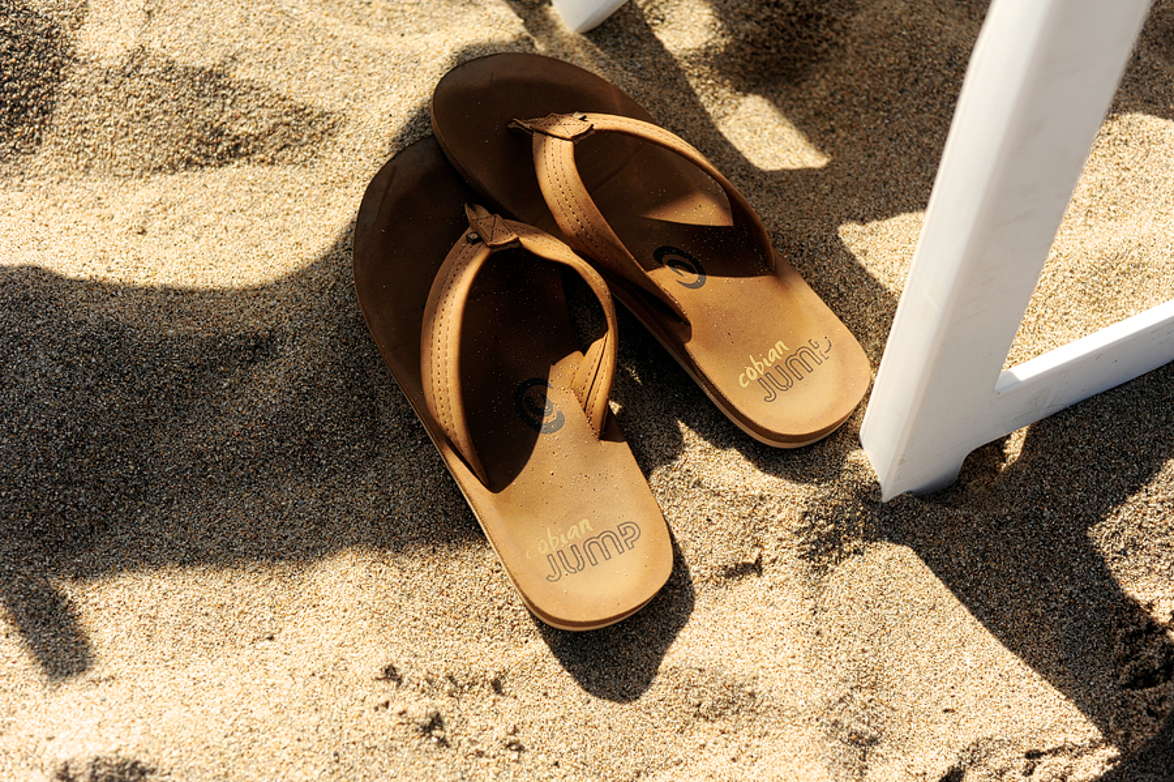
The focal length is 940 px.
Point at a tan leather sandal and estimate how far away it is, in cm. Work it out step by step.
Pixel: (510, 389)
Edges: (393, 158), (624, 616)
Apparent span = √((624 − 393)² + (616 − 158)²) = 513 px
Actual span ≈ 26.0 cm
Distance from the camera = focal length × actual span ÷ apparent span = 940 × 26.0 ÷ 513 = 47.6 cm
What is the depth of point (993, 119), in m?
0.319
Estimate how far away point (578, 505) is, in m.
0.463
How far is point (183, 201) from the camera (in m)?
0.556
